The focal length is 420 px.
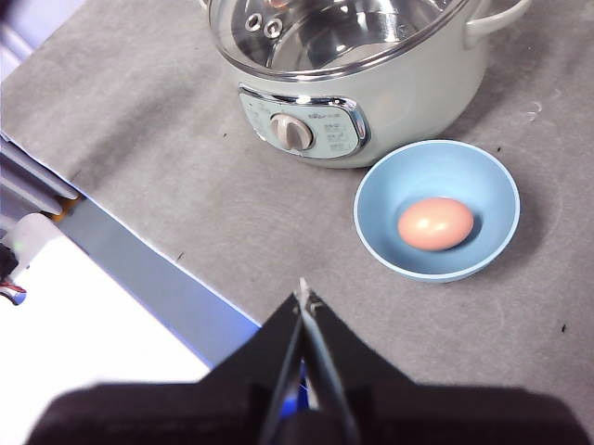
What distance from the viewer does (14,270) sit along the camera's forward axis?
504 mm

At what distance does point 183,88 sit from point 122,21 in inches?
9.38

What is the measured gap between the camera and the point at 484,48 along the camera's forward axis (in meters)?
0.35

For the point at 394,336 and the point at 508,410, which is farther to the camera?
the point at 394,336

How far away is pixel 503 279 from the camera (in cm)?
33.4

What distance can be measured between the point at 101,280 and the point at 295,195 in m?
0.23

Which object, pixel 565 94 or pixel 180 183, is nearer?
pixel 565 94

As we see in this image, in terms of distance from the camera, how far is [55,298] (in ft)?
1.52

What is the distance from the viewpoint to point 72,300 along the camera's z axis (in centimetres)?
45.4

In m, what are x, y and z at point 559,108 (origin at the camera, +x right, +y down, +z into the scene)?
(0.235, -0.104, 0.387)

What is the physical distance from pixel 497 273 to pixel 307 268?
161mm

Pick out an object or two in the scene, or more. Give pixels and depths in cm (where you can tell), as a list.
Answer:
- plate (389, 185): 36.7 cm
- brown egg (436, 223): 33.2 cm
- blue strip (157, 278)

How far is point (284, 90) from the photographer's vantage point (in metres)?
0.33

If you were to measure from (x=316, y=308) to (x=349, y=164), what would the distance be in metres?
0.29

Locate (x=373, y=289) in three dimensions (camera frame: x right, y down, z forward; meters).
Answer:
(0.060, 0.059, 0.361)

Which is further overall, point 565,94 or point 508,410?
point 565,94

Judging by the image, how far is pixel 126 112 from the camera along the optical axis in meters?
0.58

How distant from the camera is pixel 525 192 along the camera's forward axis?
0.36 metres
